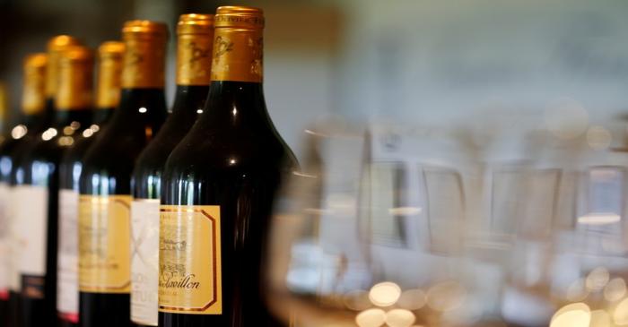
Any idea how wide the gold wax seal on bottle at <238, 45> is? Roughly is fine. -> About 3cm
How long is the gold wax seal on bottle at <238, 45> physically? Roughly is fine. -> About 5cm
How far away does the gold wax seal on bottle at <238, 45> sit from the point where this was shot? Roughly is fine. -> About 95cm
